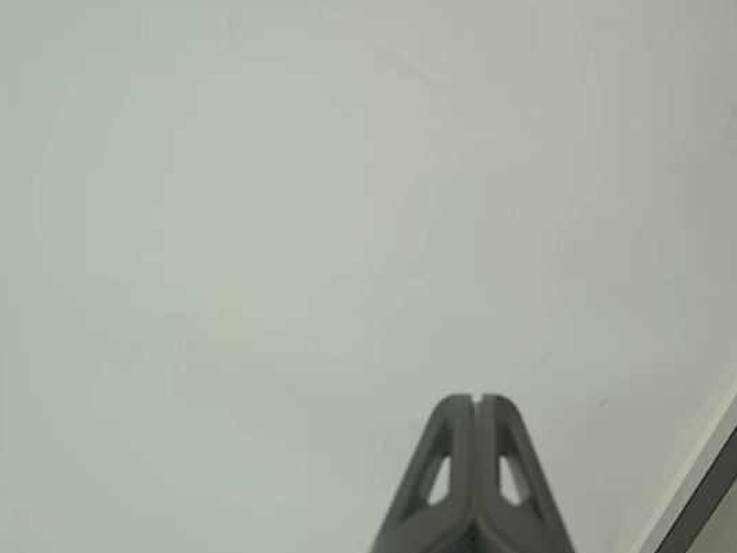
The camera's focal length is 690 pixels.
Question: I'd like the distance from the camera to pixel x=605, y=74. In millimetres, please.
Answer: 541mm, roughly.

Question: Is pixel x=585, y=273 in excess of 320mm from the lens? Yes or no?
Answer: Yes.

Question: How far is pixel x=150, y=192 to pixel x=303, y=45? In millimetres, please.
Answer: About 174mm, straight-line.

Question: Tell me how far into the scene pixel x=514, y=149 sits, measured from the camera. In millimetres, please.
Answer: Estimated at 569mm.

